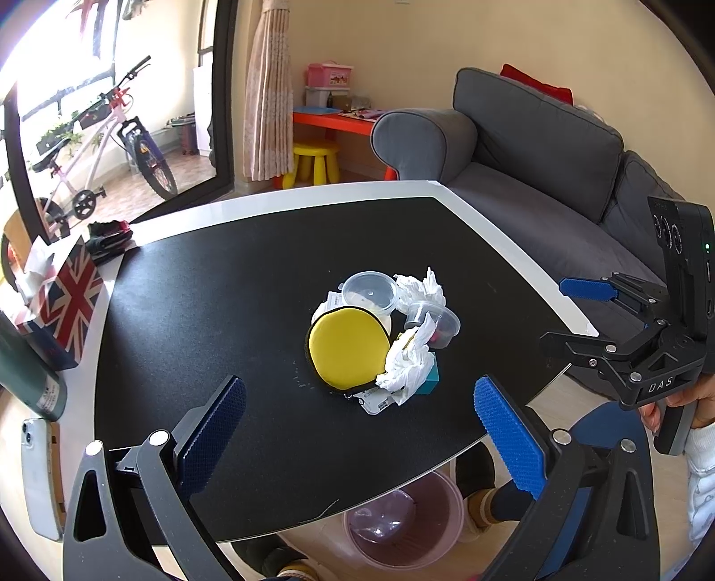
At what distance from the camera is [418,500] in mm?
504

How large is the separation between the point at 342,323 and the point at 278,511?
17.2 centimetres

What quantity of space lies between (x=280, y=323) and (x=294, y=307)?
28mm

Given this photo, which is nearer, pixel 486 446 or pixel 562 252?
pixel 562 252

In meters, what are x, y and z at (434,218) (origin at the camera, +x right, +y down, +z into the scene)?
(0.143, -0.165, 0.502)

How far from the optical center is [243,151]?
1.183m

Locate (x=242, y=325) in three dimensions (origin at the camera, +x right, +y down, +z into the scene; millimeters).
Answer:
(-130, 24, 284)

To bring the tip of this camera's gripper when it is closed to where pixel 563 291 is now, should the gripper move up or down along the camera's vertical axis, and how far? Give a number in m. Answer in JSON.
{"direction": "up", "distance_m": 0.046}

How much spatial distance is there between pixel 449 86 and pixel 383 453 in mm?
1526

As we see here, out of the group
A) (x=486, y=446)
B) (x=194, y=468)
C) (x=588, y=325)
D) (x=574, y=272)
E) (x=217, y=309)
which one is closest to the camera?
(x=194, y=468)

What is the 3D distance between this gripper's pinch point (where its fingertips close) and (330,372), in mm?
94

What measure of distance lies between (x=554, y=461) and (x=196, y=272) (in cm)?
40.5

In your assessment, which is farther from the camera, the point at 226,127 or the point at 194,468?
the point at 226,127

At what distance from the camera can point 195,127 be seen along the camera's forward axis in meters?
1.631

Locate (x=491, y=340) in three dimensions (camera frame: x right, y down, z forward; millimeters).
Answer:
(162, 46, 310)

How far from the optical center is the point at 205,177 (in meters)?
1.492

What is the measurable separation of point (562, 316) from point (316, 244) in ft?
1.354

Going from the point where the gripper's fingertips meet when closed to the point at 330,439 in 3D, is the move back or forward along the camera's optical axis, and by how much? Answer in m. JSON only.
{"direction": "forward", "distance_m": 0.084}

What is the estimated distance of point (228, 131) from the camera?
1.128 meters

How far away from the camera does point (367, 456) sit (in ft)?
0.680

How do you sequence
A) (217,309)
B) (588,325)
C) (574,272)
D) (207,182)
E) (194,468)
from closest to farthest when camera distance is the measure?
(194,468)
(217,309)
(588,325)
(574,272)
(207,182)

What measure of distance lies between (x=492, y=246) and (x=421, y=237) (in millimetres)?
146

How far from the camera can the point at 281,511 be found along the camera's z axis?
164 millimetres

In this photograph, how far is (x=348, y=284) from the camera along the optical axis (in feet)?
0.952

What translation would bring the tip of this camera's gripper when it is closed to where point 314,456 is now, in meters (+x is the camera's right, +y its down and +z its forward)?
(-0.038, 0.093, 0.072)

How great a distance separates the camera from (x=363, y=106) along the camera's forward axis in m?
1.276

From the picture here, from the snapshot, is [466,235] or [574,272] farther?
[574,272]
